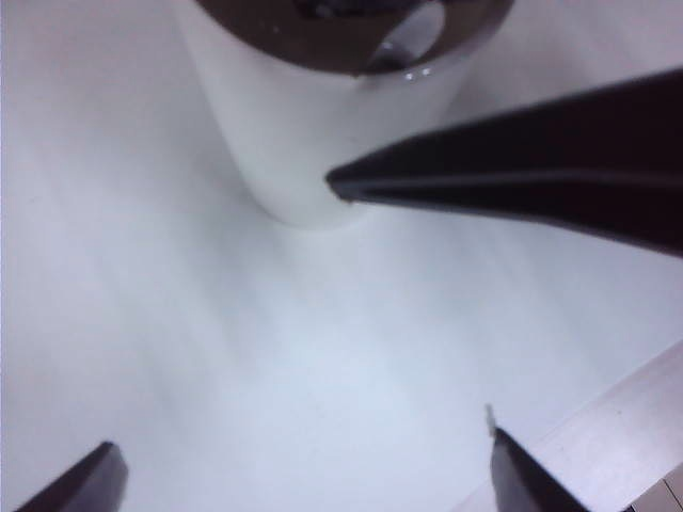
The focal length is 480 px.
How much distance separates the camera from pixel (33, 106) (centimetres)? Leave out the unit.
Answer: 21.5
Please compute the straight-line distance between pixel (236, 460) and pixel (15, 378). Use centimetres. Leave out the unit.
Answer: 9.1
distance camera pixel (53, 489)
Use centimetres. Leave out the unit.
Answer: 8.4
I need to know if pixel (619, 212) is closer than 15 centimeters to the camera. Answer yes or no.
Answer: yes
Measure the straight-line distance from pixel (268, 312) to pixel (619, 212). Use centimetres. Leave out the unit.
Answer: 14.9
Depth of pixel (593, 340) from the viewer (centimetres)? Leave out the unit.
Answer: 22.1
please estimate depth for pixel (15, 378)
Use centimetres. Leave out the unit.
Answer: 18.8
